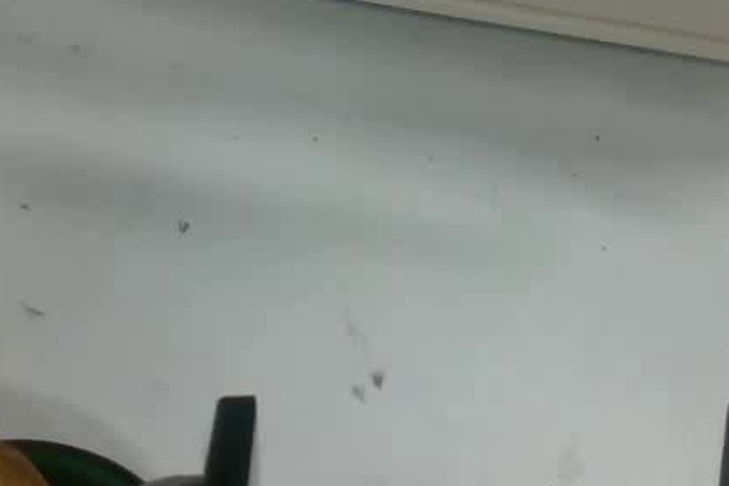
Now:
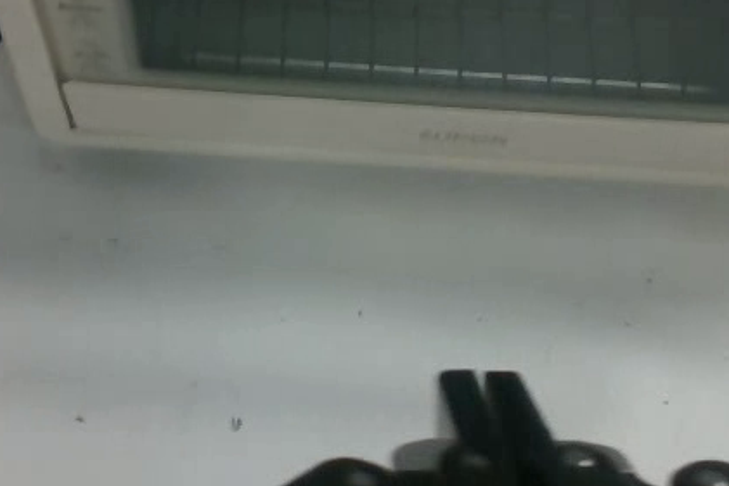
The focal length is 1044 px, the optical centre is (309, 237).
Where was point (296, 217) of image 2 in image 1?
[260, 45]
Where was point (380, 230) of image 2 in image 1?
[341, 66]
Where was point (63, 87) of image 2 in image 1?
out of view
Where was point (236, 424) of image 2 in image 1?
[183, 227]
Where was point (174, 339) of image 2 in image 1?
[127, 144]
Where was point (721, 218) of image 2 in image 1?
[670, 89]
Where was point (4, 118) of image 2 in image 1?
out of view
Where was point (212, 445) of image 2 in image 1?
[158, 243]
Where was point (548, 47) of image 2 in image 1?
out of view
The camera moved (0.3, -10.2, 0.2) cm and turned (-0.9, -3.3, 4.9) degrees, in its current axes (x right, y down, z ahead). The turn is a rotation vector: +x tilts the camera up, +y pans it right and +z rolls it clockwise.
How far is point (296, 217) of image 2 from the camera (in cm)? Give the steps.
Same point in image 1: (260, 45)
Lens distortion: small
Corrected for the turn = (260, 45) rotated by (0.9, 3.3, -4.9) degrees = (303, 31)
Shift in y = 31 − 217 = -186 px
Pixels from centre = 31 − 237 = -206 px
Depth = (focal length × move down − pixels from centre × move ahead) ÷ shift = (1044 × (-10.2) − (-206) × 0.2) ÷ (-186) = (-10648.8 − (-41.2)) ÷ (-186) = -10607.6 ÷ (-186) = 57.0 cm
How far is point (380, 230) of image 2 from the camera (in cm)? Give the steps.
Same point in image 1: (341, 66)
Lens distortion: small
Corrected for the turn = (341, 66) rotated by (0.9, 3.3, -4.9) degrees = (386, 44)
Shift in y = 44 − 230 = -186 px
Pixels from centre = 44 − 237 = -193 px
Depth = (focal length × move down − pixels from centre × move ahead) ÷ shift = (1044 × (-10.2) − (-193) × 0.2) ÷ (-186) = (-10648.8 − (-38.6)) ÷ (-186) = -10610.2 ÷ (-186) = 57.0 cm
